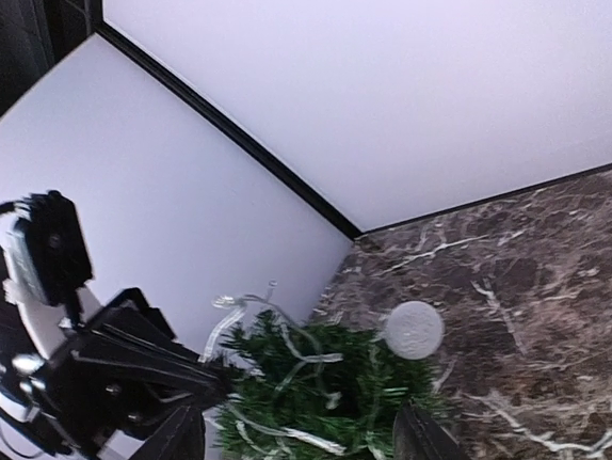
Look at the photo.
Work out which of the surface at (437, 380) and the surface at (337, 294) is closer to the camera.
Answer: the surface at (437, 380)
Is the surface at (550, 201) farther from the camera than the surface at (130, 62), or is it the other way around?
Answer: the surface at (130, 62)
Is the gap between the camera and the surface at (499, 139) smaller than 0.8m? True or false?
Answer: true
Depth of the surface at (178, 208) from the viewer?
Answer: approx. 0.834m
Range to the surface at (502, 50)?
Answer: approx. 0.403m
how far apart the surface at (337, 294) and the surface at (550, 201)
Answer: approx. 0.516m
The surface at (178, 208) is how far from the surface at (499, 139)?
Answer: approx. 0.696m
